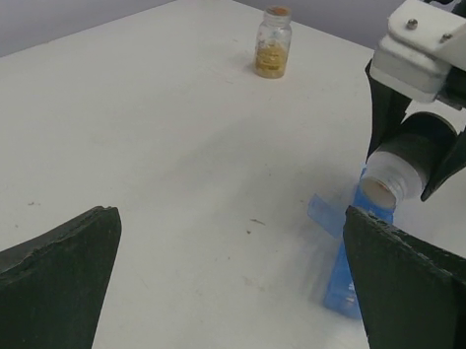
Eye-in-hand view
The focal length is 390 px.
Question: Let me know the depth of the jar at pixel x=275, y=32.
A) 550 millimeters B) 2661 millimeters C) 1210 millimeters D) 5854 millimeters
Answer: A

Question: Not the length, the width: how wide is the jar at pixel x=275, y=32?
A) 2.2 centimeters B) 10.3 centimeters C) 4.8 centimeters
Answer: C

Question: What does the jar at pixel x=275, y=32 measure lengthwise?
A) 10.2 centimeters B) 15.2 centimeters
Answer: A

